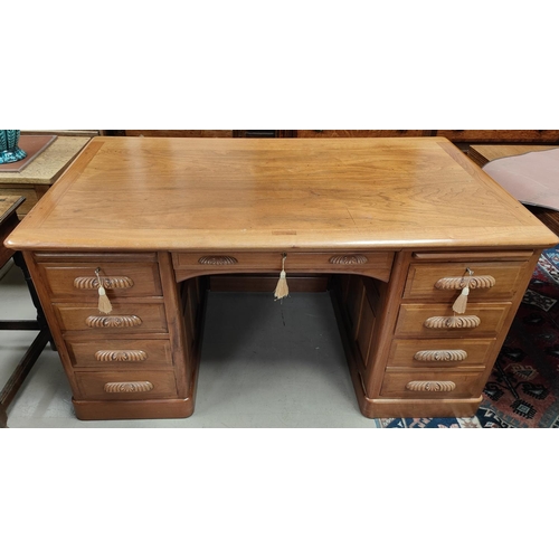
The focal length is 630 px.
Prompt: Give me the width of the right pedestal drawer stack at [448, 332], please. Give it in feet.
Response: ~1.2 ft

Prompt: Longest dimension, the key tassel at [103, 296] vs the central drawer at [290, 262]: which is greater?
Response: the central drawer

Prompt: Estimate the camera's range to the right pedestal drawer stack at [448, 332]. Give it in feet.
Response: ~6.8 ft

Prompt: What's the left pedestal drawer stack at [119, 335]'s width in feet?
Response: ~1.3 ft

